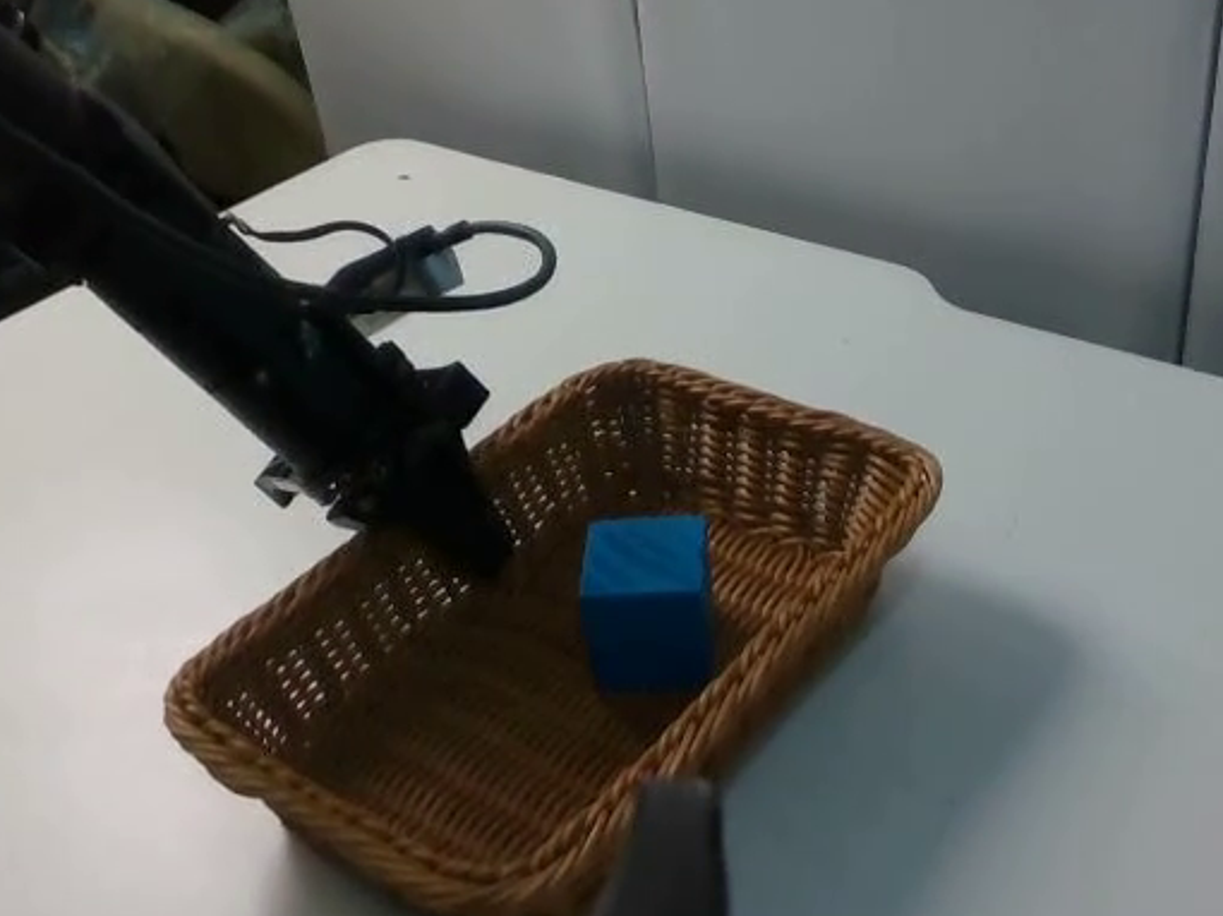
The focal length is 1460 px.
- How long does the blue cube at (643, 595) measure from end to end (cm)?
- Estimated 7.3 centimeters.
